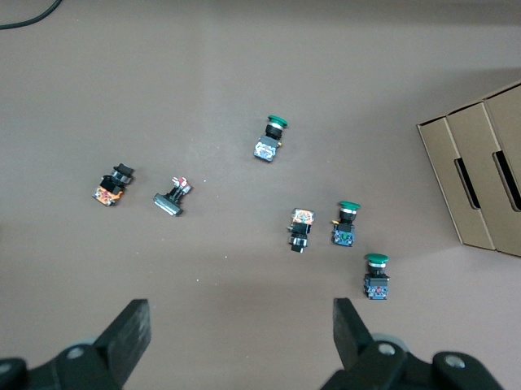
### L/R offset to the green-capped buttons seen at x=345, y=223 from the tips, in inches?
Around 6.4 inches right.

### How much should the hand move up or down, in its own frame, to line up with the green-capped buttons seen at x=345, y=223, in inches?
Go 1.4 inches down.

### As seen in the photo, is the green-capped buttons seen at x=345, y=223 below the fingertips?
No.

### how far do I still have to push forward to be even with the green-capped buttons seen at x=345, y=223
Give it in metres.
0.395 metres or so.

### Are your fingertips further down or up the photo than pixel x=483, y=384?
In the photo, the fingertips appear further up.

